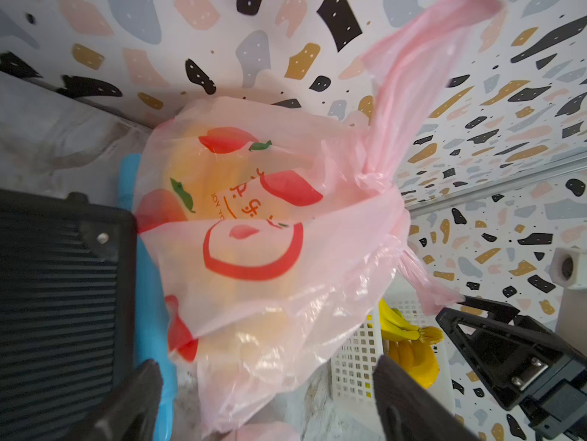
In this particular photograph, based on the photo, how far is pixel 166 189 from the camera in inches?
6.85

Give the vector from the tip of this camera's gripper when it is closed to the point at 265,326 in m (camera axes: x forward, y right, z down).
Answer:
(0.055, -0.008, 0.007)

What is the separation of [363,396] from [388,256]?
23.5 cm

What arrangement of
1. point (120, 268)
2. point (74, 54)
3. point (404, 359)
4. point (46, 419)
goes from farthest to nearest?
point (404, 359)
point (74, 54)
point (120, 268)
point (46, 419)

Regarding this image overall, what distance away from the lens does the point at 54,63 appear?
18.1 cm

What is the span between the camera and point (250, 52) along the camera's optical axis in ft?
0.711

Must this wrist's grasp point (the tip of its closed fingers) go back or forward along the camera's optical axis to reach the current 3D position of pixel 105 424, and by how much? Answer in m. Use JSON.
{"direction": "back", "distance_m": 0.035}

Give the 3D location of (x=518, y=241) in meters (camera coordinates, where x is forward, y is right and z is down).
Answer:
(0.670, 0.549, 0.049)

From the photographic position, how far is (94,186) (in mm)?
200

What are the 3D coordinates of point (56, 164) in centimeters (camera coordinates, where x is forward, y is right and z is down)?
(18.4, -19.5, -4.3)

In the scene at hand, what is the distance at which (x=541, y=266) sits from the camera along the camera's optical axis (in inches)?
25.44

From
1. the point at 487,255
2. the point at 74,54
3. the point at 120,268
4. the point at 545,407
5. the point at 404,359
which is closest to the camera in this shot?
the point at 120,268

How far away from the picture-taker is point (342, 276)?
0.532ft

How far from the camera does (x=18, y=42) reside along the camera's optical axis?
162mm

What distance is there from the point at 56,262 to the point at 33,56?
16.0 centimetres

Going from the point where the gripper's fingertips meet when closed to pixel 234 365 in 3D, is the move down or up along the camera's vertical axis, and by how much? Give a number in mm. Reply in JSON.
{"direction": "down", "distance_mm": 32}

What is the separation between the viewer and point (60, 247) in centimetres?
13.0

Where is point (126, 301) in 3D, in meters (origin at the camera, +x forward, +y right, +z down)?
(0.155, -0.114, 0.052)

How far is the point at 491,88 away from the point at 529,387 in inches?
12.22

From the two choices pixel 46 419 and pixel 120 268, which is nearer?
pixel 46 419

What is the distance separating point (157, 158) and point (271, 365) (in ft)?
0.546

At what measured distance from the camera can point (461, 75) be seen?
309mm

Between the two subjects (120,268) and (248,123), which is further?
(248,123)

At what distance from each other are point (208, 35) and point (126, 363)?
0.760 ft

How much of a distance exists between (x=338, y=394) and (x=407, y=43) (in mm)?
411

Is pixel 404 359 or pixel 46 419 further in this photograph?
pixel 404 359

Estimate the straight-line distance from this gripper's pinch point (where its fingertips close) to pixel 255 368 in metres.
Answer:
0.076
